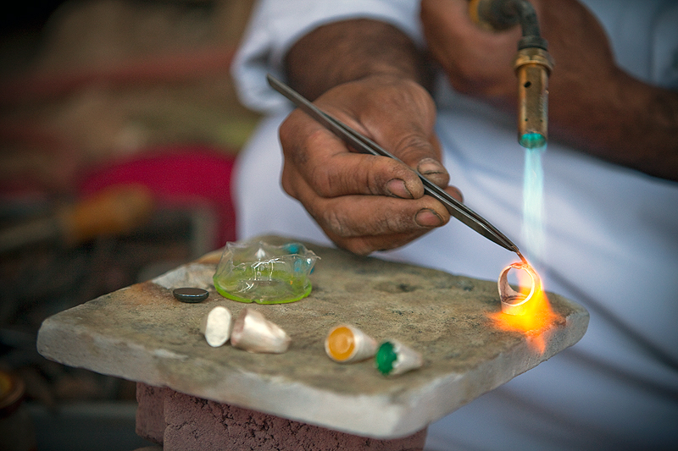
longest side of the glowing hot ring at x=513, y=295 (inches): 0.9
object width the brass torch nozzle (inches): 0.5
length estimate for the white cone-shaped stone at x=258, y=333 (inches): 0.9
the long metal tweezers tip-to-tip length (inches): 6.0
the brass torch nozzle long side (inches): 1.7
